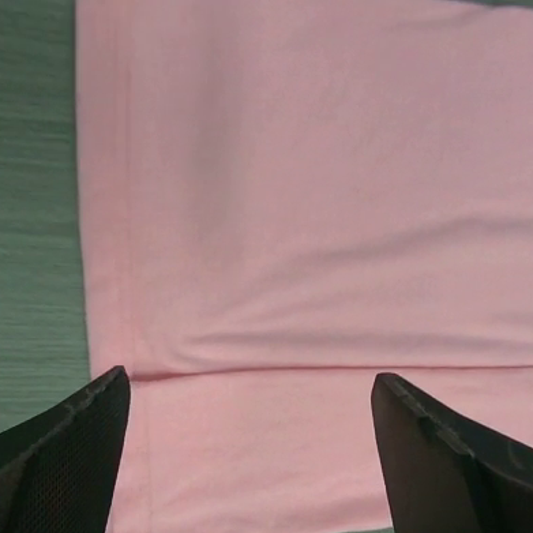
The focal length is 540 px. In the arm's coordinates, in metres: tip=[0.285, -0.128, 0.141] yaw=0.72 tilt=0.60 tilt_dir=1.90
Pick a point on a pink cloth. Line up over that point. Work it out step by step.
Pink cloth: pixel (345, 181)
Spot straight below the gripper: (191, 265)
Error right in the picture: about 0.082 m
Error up in the picture: about 0.041 m
Picture right, in the arm's axes = (cos(yaw), sin(yaw)) = (cos(0.72), sin(0.72)) = (0.752, 0.659)
Picture up, in the arm's axes = (-sin(yaw), cos(yaw)) = (-0.659, 0.752)
Move = error right * picture right + error up * picture up = 0.082 * (0.752, 0.659) + 0.041 * (-0.659, 0.752) = (0.035, 0.085) m
New position = tip + move = (0.285, -0.128) + (0.035, 0.085) = (0.320, -0.043) m
Length of the move = sqrt(0.035^2 + 0.085^2) = 0.092 m
Lined up before the move (within 0.02 m)? 0.092 >= 0.02, so no
